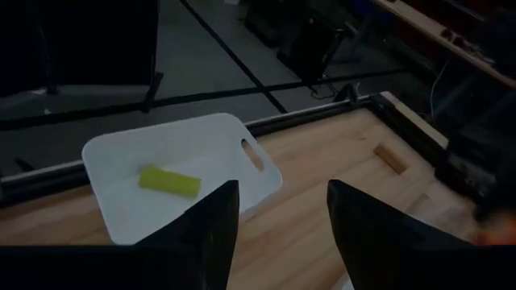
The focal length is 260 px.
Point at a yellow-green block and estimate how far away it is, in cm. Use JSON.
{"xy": [158, 180], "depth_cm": 35.1}
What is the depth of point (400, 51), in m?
3.67
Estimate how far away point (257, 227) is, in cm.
37.0
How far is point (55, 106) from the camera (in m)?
1.50
